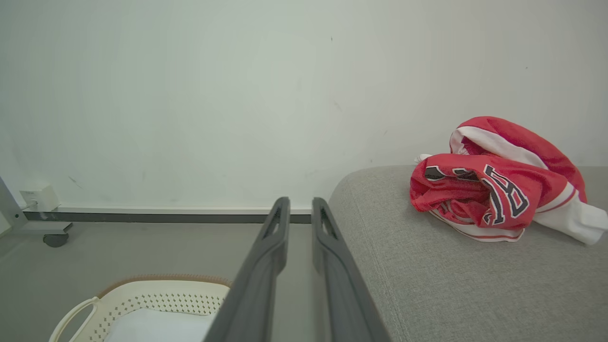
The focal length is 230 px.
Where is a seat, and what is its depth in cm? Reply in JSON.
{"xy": [451, 285], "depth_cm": 23.8}
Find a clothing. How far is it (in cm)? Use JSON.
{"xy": [494, 189], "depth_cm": 23.7}
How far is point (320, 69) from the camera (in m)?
0.619
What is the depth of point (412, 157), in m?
0.731
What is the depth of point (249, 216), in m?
0.850
